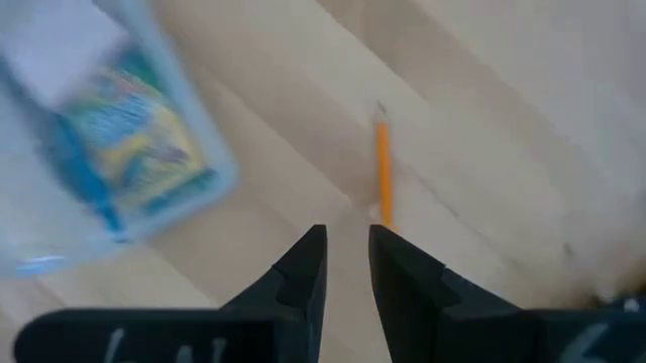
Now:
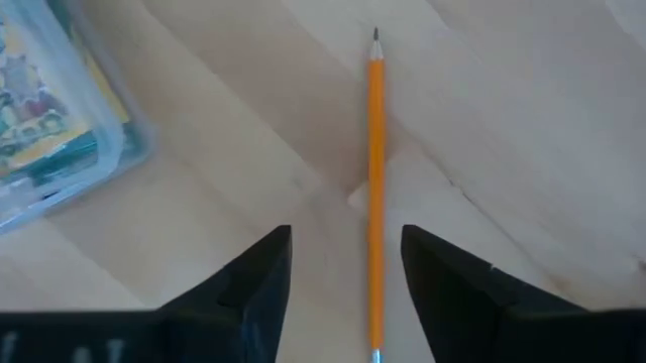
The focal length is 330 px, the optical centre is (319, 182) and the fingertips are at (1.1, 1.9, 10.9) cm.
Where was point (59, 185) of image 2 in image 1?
[173, 208]
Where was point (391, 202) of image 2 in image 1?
[398, 216]
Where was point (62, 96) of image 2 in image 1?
[185, 149]
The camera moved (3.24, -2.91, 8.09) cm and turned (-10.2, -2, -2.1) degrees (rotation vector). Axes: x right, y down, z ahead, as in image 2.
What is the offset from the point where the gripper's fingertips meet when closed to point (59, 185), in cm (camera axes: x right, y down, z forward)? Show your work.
Match in image 1: (173, 208)
Lens distortion: small
Without the rotation = (173, 208) rotated by (10.2, 2, 2.1) degrees = (186, 144)
Disparity in x = 186 - 59 = 127 px
Pixels from centre = 186 - 319 = -133 px
Depth = (focal length × move right - pixels from centre × move ahead) / disparity = (330 × 3.24 - (-133) × 8.09) / 127 = (1069.2 - (-1075.97)) / 127 = 2145.17 / 127 = 16.9 cm
Right of the camera ≈ -13.5 cm
Down from the camera ≈ 0.1 cm
Offset = (right, down, depth) - fingertips = (-13.5, 0.1, 16.9) - (1.1, 1.9, 10.9) = (-14.6, -1.8, 6.0) cm
Between the fingers? no
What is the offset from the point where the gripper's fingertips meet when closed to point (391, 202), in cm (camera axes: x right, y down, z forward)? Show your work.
Match in image 1: (398, 216)
Lens distortion: small
Without the rotation = (398, 216) rotated by (10.2, 2, 2.1) degrees = (410, 160)
Disparity in y = 160 - 202 = -42 px
Pixels from centre = 160 - 182 = -22 px
Depth = (focal length × move down - pixels from centre × move ahead) / disparity = (330 × (-2.91) - (-22) × 8.09) / (-42) = (-960.3 - (-177.98)) / (-42) = -782.32 / (-42) = 18.6 cm
Right of the camera = (x - centre x) × depth / focal length = (391 - 319) × 18.6 / 330 = 4.1 cm
Down from the camera = (y - centre y) × depth / focal length = (202 - 182) × 18.6 / 330 = 1.1 cm
Offset = (right, down, depth) - fingertips = (4.1, 1.1, 18.6) - (1.1, 1.9, 10.9) = (3.0, -0.8, 7.7) cm
Between the fingers? no
